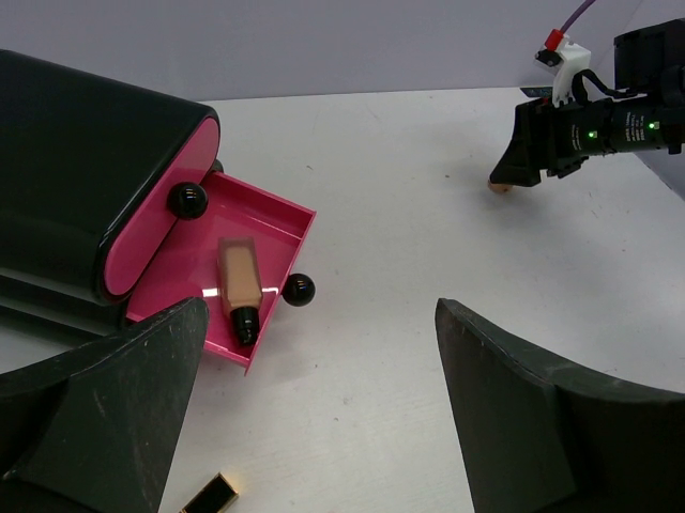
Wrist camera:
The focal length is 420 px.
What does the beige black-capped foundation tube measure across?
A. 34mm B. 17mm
A.
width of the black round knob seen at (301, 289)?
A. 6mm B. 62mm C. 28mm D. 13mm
C.
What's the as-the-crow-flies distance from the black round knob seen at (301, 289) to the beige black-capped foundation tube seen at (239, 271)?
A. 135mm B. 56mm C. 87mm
B.
